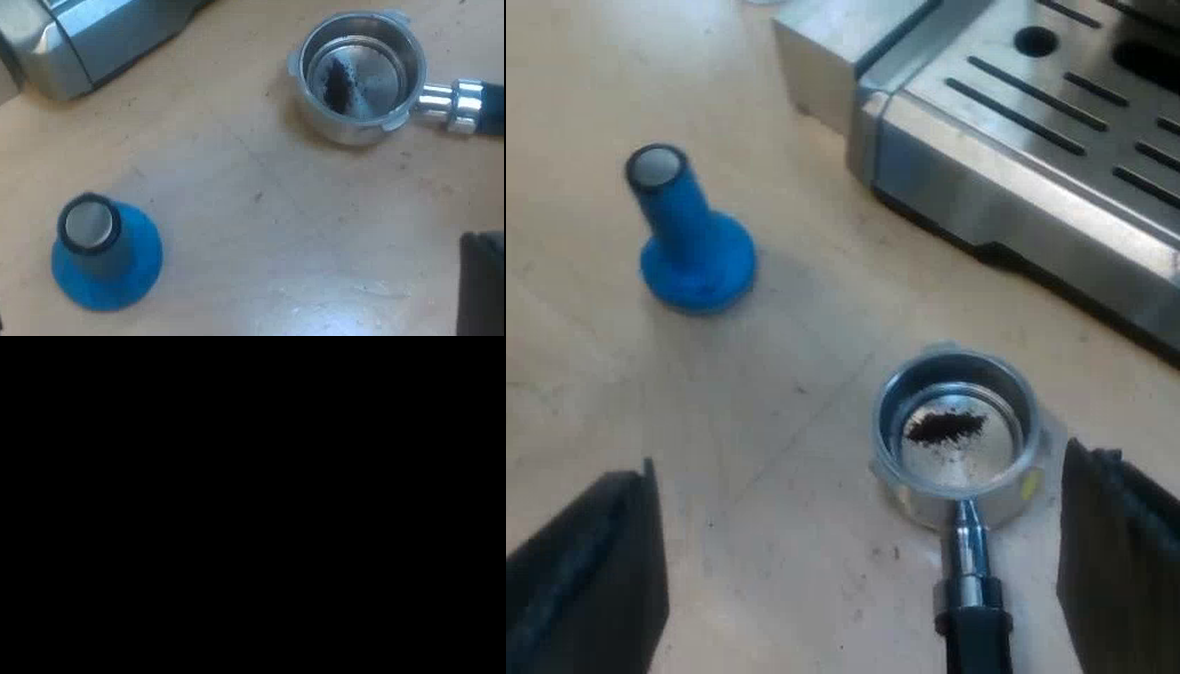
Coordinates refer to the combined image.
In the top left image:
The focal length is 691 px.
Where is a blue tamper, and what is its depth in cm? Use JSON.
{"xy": [104, 252], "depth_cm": 26.1}
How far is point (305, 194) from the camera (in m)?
0.339
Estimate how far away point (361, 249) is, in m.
0.329
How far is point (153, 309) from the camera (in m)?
0.318
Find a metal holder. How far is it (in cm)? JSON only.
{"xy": [361, 76], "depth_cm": 34.0}
